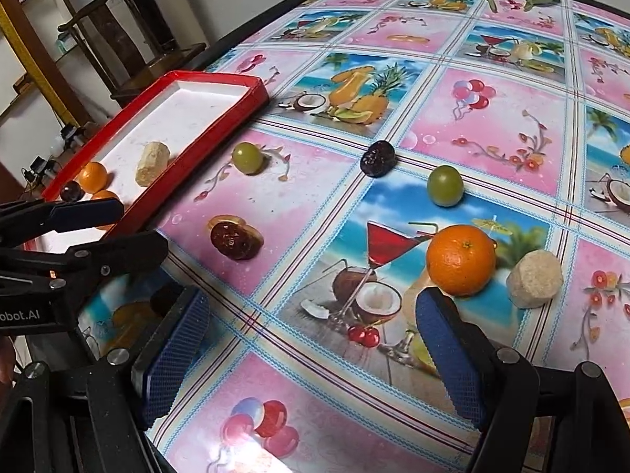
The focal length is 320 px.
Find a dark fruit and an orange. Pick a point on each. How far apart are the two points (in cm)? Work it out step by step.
Dark fruit: pixel (379, 159), depth ~ 21.5 cm
Orange: pixel (461, 254), depth ~ 14.3 cm
Offset in the image plane ~ 6.0 cm
Depth offset = 21.5 - 14.3 = 7.2 cm
Total distance = sqrt(offset in the image plane**2 + depth offset**2) = sqrt(6.0**2 + 7.2**2) = 9.4 cm
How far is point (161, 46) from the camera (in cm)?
161.6
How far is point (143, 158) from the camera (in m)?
0.270
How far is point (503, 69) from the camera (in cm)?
26.5
